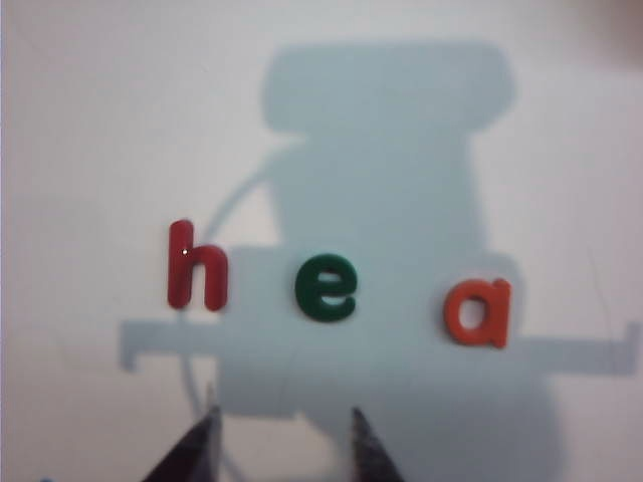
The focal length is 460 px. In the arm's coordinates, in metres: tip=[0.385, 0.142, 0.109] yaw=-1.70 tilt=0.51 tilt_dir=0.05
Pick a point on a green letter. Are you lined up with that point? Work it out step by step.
Green letter: pixel (311, 288)
Where the gripper would land: (324, 332)
Offset right in the image ≈ -0.004 m
Offset up in the image ≈ 0.018 m
Image right, in the arm's axes = (cos(yaw), sin(yaw)) = (cos(-1.70), sin(-1.70)) = (-0.129, -0.992)
Image up, in the arm's axes = (-sin(yaw), cos(yaw)) = (0.992, -0.129)
Move = offset right * image right + offset up * image up = -0.004 * (-0.129, -0.992) + 0.018 * (0.992, -0.129) = (0.018, 0.002) m
New position = tip + move = (0.385, 0.142) + (0.018, 0.002) = (0.403, 0.144) m
Distance to move = sqrt(0.018^2 + 0.002^2) = 0.018 m
Lined up (within 0.02 m)? 0.018 < 0.02, so yes
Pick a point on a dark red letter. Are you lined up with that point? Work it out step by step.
Dark red letter: pixel (184, 256)
Where the gripper would land: (324, 332)
Offset right in the image ≈ -0.050 m
Offset up in the image ≈ 0.027 m
Image right, in the arm's axes = (cos(yaw), sin(yaw)) = (cos(-1.70), sin(-1.70)) = (-0.129, -0.992)
Image up, in the arm's axes = (-sin(yaw), cos(yaw)) = (0.992, -0.129)
Move = offset right * image right + offset up * image up = -0.050 * (-0.129, -0.992) + 0.027 * (0.992, -0.129) = (0.033, 0.046) m
New position = tip + move = (0.385, 0.142) + (0.033, 0.046) = (0.418, 0.188) m
Distance to move = sqrt(0.033^2 + 0.046^2) = 0.057 m
Lined up (within 0.02 m)? 0.057 >= 0.02, so no
